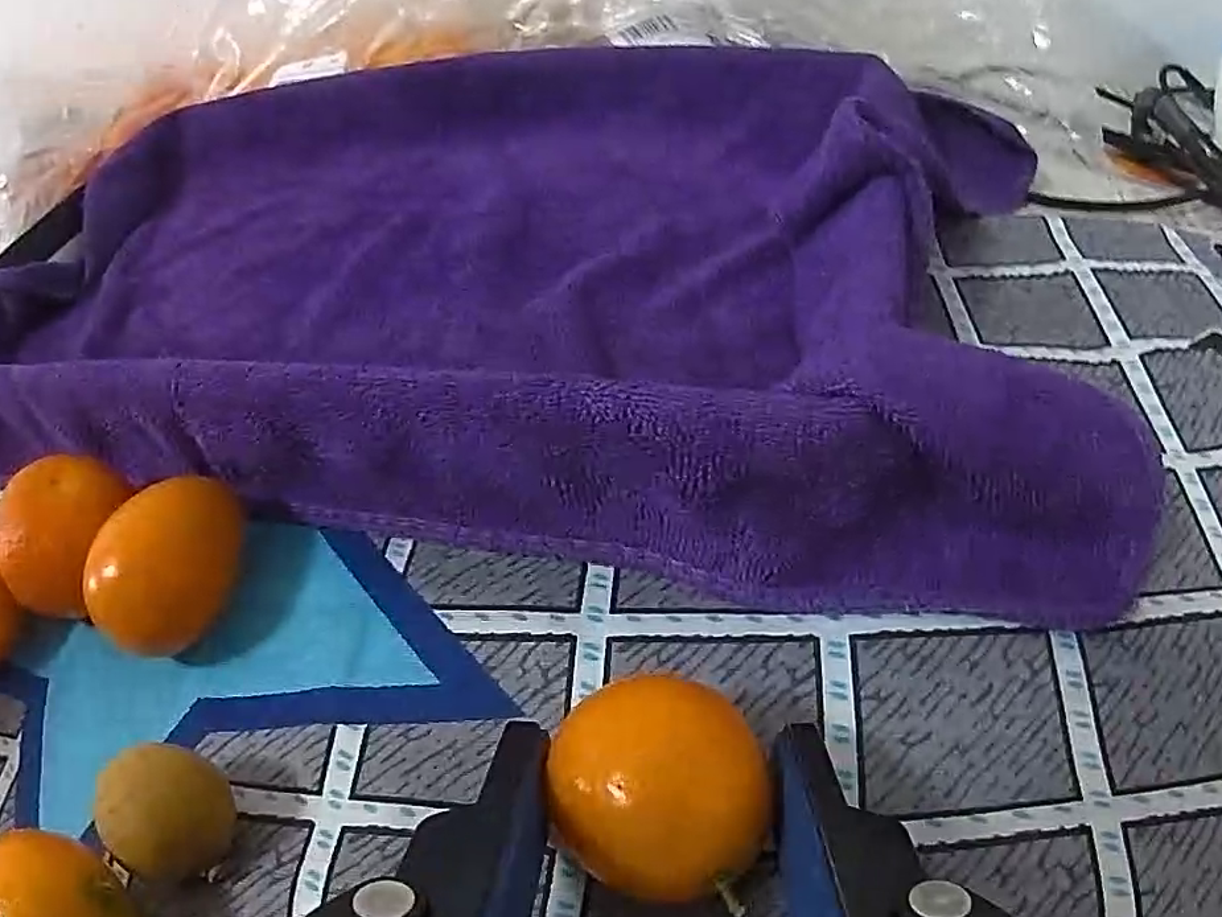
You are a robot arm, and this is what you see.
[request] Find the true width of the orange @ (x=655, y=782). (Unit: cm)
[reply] Close to 2.9 centimeters.
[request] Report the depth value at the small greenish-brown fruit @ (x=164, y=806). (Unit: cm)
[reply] Its depth is about 10.9 centimeters.
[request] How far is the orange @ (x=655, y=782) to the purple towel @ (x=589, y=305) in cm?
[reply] Close to 13.3 centimeters.
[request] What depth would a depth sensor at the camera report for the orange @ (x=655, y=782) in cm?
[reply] Close to 10.1 centimeters.
